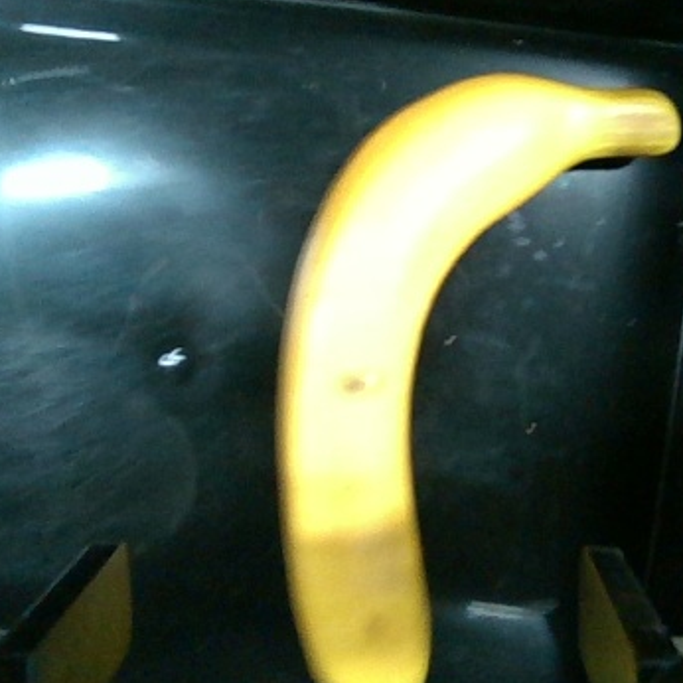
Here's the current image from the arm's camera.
offset fingertips→the banana at x=478, y=145, gripper frame, all three axes Travel 2.9 centimetres to the right, 9.8 centimetres up and 3.2 centimetres forward.
